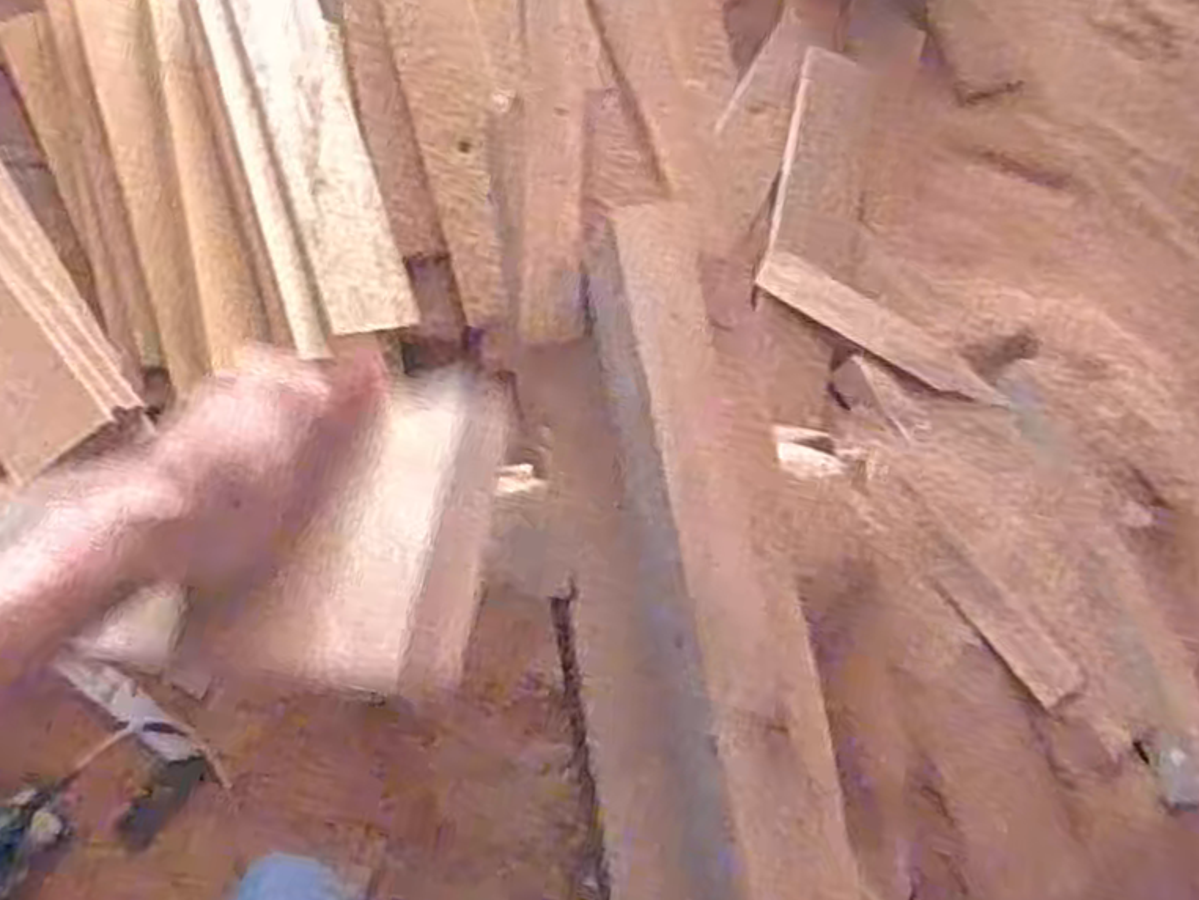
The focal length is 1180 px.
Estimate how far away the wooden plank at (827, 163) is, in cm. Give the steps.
Edges: (842, 54), (809, 265)
Physical span ~ 28.8 cm
Span in pixels = sqrt((842 - 809)**2 + (265 - 54)**2) = 214 px
Distance = focal length * physical span / span in pixels = 1180 * 28.8 / 214 = 158.8 cm
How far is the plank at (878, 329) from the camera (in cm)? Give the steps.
Edges: (758, 264), (1001, 404)
Physical span ~ 36.3 cm
Span in pixels = sqrt((1001 - 758)**2 + (404 - 264)**2) = 280 px
Distance = focal length * physical span / span in pixels = 1180 * 36.3 / 280 = 153.0 cm
